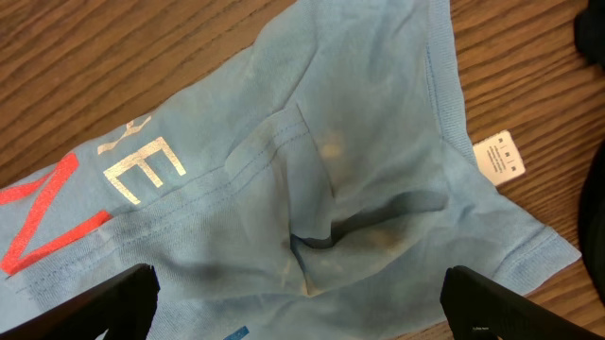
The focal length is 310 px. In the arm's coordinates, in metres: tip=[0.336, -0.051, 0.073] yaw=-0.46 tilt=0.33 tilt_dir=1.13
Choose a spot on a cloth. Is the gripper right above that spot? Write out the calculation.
Cloth: pixel (299, 196)
Where the gripper would land: (300, 223)
Error right in the picture ~ -0.001 m
Error up in the picture ~ 0.014 m
Picture right, in the arm's axes = (cos(yaw), sin(yaw)) = (cos(-0.46), sin(-0.46)) = (0.896, -0.444)
Picture up, in the arm's axes = (-sin(yaw), cos(yaw)) = (0.444, 0.896)
Move = error right * picture right + error up * picture up = -0.001 * (0.896, -0.444) + 0.014 * (0.444, 0.896) = (0.005, 0.013) m
New position = tip + move = (0.336, -0.051) + (0.005, 0.013) = (0.341, -0.038) m
Length of the move = sqrt(0.005**2 + 0.013**2) = 0.014 m
Lined up (within 0.02 m)? 0.014 < 0.02, so yes
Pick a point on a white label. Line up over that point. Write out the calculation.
White label: pixel (496, 152)
Where the gripper would land: (300, 223)
Error right in the picture ~ 0.109 m
Error up in the picture ~ 0.036 m
Picture right, in the arm's axes = (cos(yaw), sin(yaw)) = (cos(-0.46), sin(-0.46)) = (0.896, -0.444)
Picture up, in the arm's axes = (-sin(yaw), cos(yaw)) = (0.444, 0.896)
Move = error right * picture right + error up * picture up = 0.109 * (0.896, -0.444) + 0.036 * (0.444, 0.896) = (0.114, -0.016) m
New position = tip + move = (0.336, -0.051) + (0.114, -0.016) = (0.450, -0.067) m
Length of the move = sqrt(0.114**2 + (-0.016)**2) = 0.115 m
Lined up already (within 0.02 m)? 0.115 >= 0.02, so no
